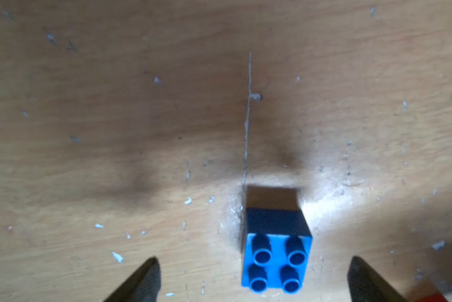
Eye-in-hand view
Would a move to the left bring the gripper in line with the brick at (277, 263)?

No

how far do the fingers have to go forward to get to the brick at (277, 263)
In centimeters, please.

0.5 centimeters

